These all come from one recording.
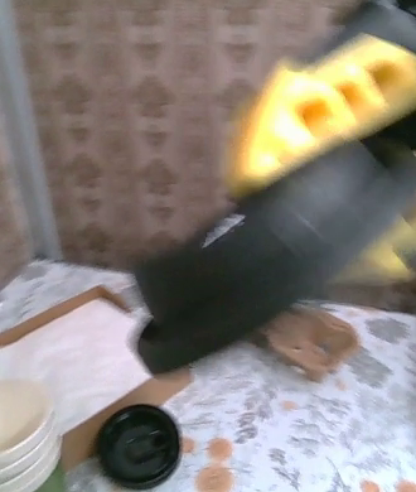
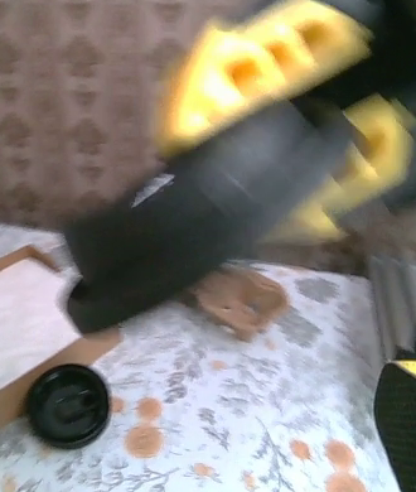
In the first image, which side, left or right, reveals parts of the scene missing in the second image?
left
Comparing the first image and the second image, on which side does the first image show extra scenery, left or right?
left
